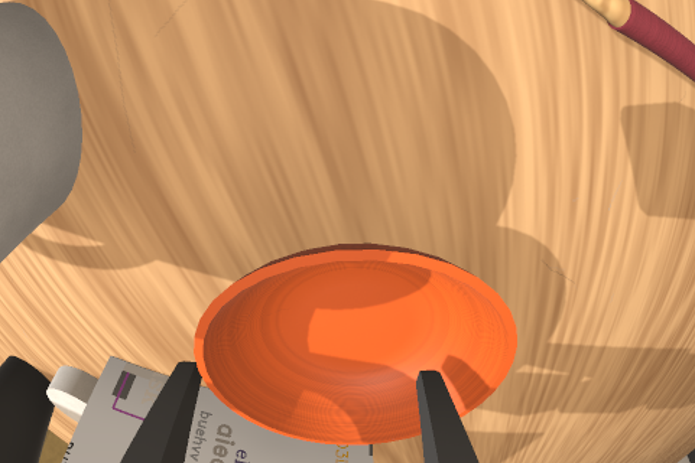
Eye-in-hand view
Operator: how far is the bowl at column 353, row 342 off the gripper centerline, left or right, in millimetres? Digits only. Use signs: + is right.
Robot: 17
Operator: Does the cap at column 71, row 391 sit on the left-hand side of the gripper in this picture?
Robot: yes
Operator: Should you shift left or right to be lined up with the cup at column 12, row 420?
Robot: left
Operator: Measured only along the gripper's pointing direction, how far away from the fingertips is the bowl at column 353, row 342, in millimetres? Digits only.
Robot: 17
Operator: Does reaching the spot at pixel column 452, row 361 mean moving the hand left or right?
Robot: right
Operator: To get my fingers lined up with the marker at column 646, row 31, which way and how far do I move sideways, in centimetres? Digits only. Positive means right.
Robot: 9.6
